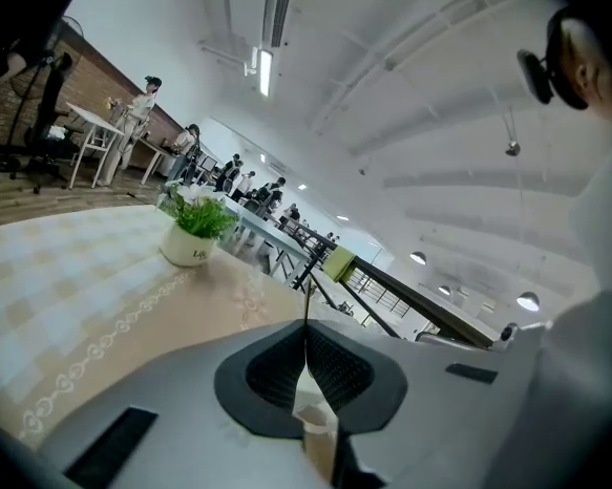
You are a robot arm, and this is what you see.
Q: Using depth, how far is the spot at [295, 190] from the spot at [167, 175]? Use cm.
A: 354.2 cm.
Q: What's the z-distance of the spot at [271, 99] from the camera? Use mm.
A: 2783 mm.
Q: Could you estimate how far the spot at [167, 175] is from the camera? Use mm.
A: 2832 mm.
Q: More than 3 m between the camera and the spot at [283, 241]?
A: No.
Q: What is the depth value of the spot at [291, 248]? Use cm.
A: 149.7 cm.
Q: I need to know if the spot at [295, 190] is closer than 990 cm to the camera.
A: Yes.
